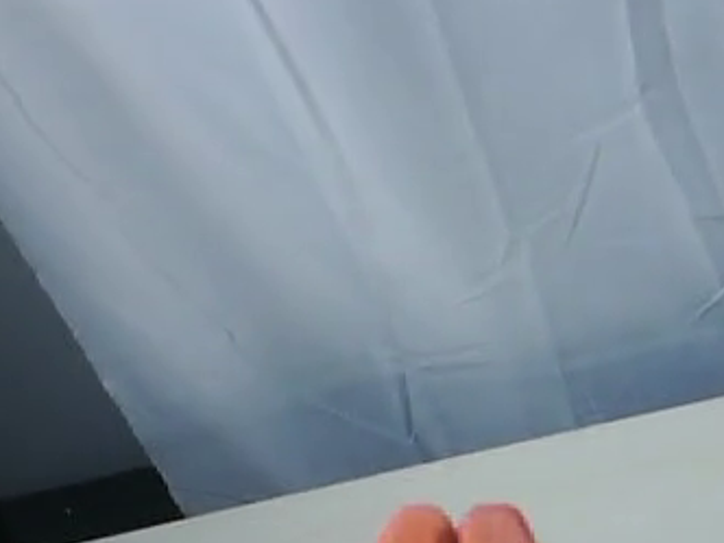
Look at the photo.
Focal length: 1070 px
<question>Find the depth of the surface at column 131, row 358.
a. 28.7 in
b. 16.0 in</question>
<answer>a.</answer>
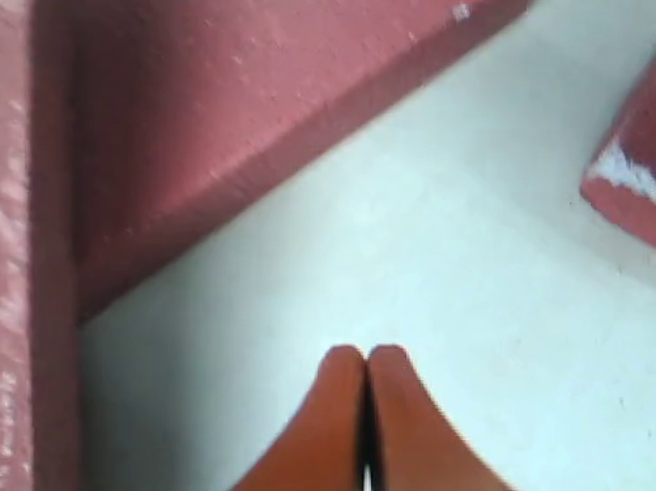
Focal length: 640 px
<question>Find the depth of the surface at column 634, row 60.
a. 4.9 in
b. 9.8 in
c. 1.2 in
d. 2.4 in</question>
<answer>b.</answer>
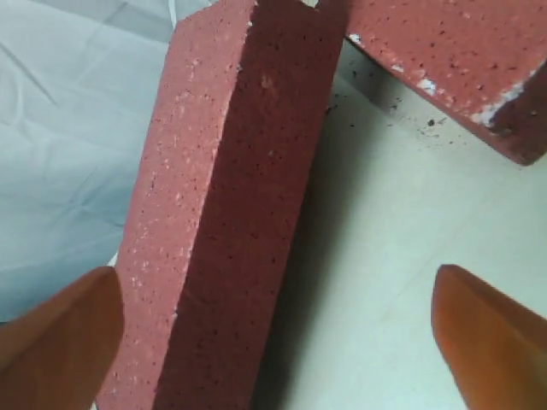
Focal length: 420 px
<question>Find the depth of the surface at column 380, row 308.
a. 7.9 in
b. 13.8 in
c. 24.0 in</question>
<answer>a.</answer>
